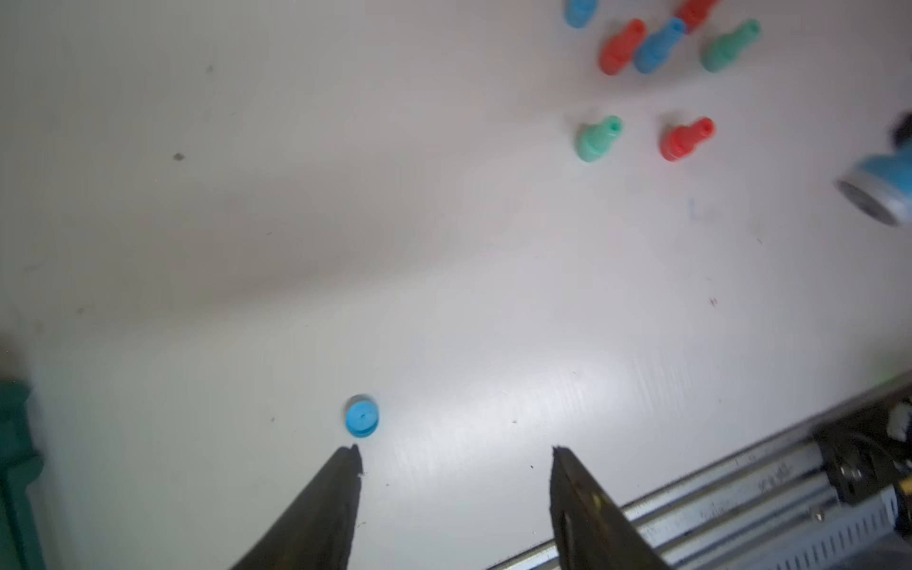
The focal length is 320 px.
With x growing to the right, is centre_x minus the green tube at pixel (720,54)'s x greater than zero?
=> No
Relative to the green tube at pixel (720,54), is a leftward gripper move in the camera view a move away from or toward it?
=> Away from
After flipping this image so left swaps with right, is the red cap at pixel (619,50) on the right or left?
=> Left
